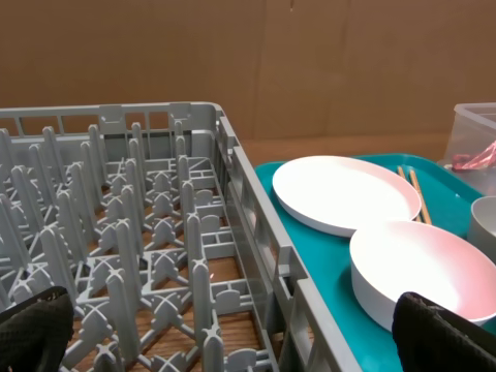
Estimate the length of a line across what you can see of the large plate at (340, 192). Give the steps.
True span ~ 17.9 cm
Edges: (277, 196), (419, 196)
Span in the image = 419 - 277 = 142 px
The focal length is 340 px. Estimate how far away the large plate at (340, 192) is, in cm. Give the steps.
Depth = focal length * true span / span in the image = 340 * 17.9 / 142 = 42.9 cm
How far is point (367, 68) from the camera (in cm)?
59.7
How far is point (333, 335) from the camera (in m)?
0.16
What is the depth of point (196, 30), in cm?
51.4
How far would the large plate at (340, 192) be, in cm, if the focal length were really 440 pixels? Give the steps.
Depth = focal length * true span / span in the image = 440 * 17.9 / 142 = 55.5 cm
